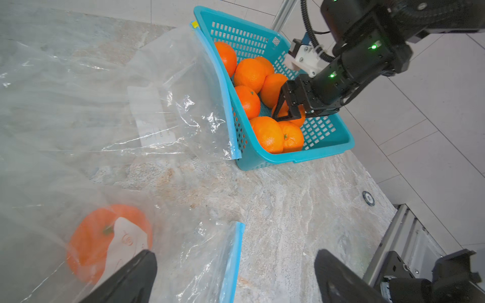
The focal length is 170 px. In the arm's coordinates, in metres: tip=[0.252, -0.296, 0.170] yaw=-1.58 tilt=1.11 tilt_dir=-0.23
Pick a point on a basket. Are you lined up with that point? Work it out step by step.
Basket: at (275, 157)
Going straight down, the gripper lands at: (188, 267)
Gap right in the picture ~ 0.087 m
Gap up in the picture ~ 0.123 m
Picture right, in the arm's axes = (cos(yaw), sin(yaw)) = (cos(-1.58), sin(-1.58)) = (-0.009, -1.000)
Picture up, in the arm's axes = (-sin(yaw), cos(yaw)) = (1.000, -0.009)
Move = gap right * picture right + gap up * picture up = 0.087 * (-0.009, -1.000) + 0.123 * (1.000, -0.009) = (0.122, -0.088) m
Target = tip + move = (0.252, -0.296) + (0.122, -0.088) = (0.374, -0.384) m
Distance to move = sqrt(0.122**2 + (-0.088)**2) = 0.150 m
Lined up (within 0.02 m)? 0.150 >= 0.02, so no
